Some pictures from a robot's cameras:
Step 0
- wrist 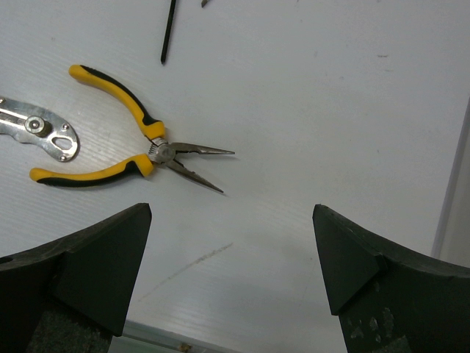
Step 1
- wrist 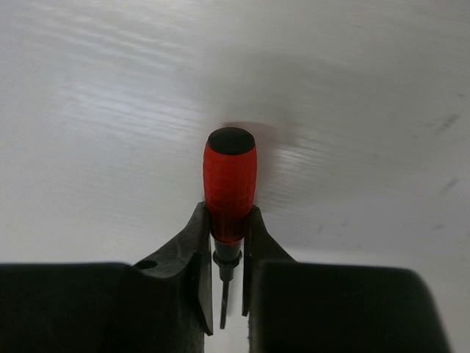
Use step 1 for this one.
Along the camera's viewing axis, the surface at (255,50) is 0.10 m out.
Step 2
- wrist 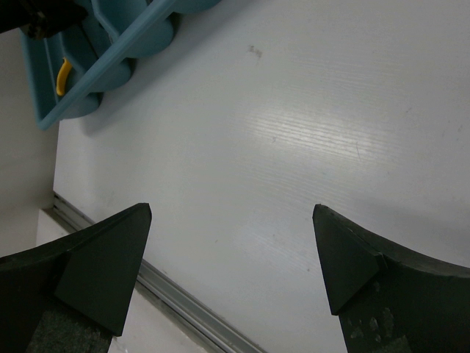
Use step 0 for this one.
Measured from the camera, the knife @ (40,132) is 0.23 m away.
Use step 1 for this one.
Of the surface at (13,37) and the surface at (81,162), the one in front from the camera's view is the surface at (13,37).
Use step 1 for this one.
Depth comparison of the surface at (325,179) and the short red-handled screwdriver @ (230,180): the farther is the surface at (325,179).
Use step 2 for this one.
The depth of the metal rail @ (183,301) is 0.48 m.
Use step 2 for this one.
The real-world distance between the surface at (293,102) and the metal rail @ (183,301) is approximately 0.37 m.
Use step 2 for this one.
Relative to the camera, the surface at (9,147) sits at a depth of 0.68 m.
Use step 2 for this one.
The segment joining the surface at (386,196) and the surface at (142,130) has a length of 0.41 m.
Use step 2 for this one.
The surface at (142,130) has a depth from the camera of 0.53 m.
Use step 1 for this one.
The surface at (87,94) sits 0.12 m from the camera.
